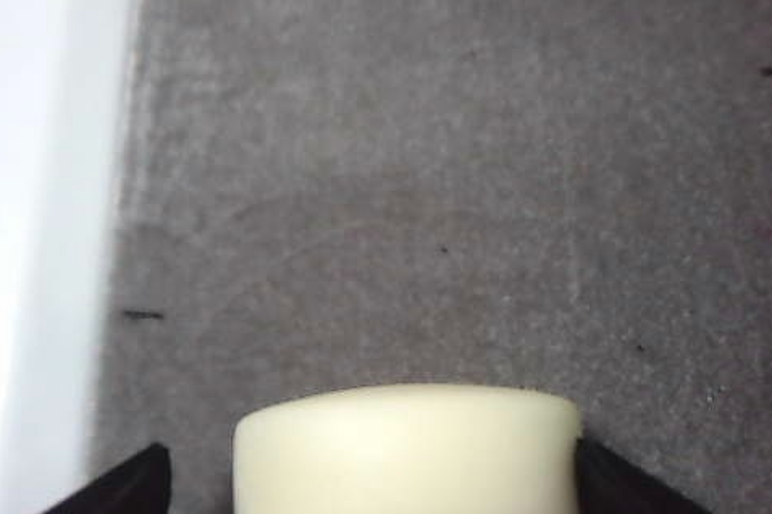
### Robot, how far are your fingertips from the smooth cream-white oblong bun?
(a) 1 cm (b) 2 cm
b

